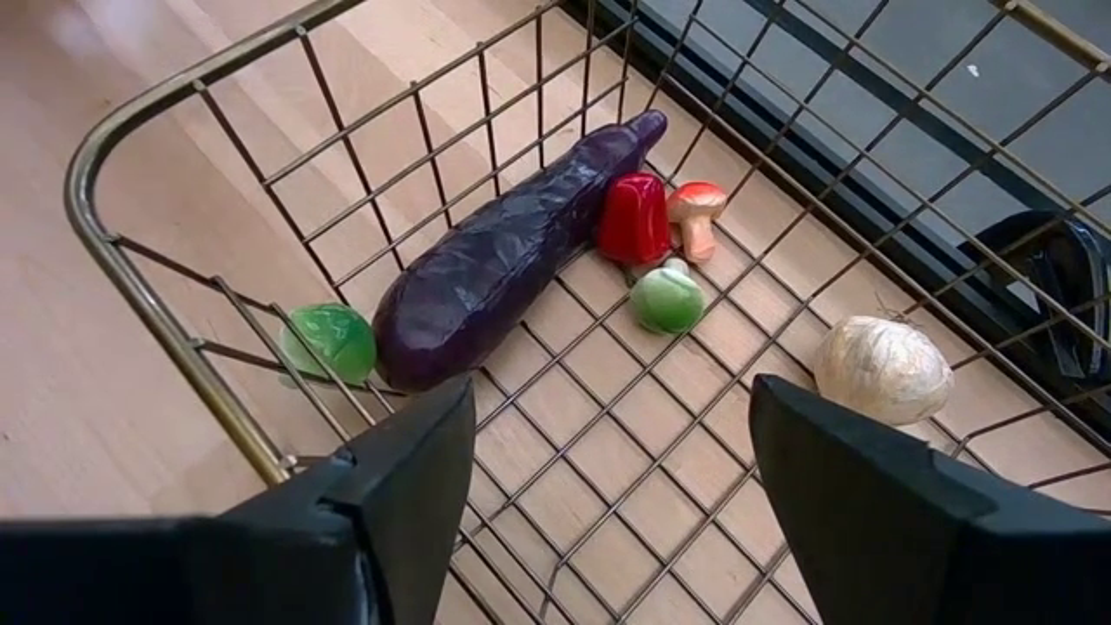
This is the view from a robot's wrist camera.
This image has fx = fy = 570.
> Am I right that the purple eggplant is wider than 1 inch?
Yes.
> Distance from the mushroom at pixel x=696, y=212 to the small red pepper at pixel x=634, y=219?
Close to 1.4 inches.
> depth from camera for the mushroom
I'd estimate 10.1 inches.
